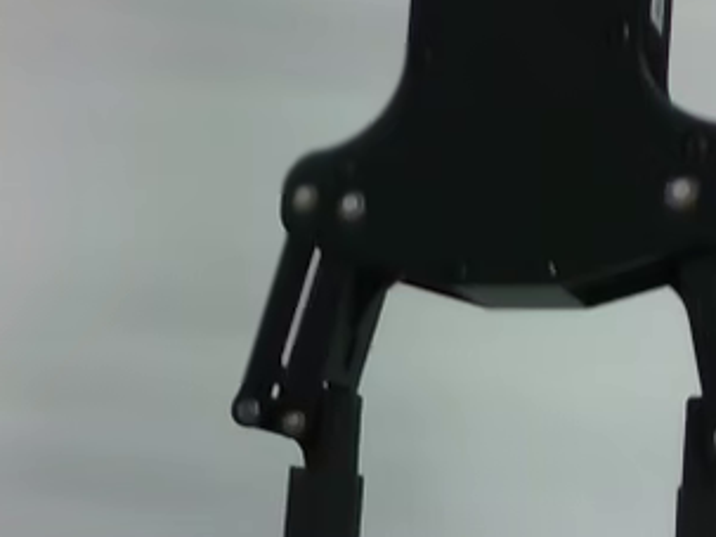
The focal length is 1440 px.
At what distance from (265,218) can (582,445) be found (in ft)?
0.458

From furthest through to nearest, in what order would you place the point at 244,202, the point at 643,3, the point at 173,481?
the point at 244,202, the point at 173,481, the point at 643,3

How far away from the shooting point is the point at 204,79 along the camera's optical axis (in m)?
0.559

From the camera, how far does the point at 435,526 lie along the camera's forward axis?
0.410 metres

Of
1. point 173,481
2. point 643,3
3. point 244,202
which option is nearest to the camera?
point 643,3

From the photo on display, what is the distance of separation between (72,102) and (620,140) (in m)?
0.350

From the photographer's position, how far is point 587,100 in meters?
0.231

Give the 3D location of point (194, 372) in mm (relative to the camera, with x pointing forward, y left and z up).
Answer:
(447, 51, -32)

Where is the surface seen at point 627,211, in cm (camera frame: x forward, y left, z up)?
(22.8, -4.2, 0.9)

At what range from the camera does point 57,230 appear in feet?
1.611

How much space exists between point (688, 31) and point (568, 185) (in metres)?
0.394

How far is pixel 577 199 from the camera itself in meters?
0.231

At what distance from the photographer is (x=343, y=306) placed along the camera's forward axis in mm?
251

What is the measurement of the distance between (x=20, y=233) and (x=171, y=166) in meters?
0.062

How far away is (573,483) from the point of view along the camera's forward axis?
42.4cm

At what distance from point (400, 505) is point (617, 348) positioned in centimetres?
9.8

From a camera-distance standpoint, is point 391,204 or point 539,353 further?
point 539,353

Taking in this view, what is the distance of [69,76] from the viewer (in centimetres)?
55.6

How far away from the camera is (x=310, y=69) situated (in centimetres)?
56.7

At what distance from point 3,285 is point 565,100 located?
0.928 ft

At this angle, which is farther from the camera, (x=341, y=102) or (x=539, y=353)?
(x=341, y=102)

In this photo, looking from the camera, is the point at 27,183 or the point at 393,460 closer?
the point at 393,460

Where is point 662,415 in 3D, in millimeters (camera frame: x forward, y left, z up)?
(448, -94, -45)
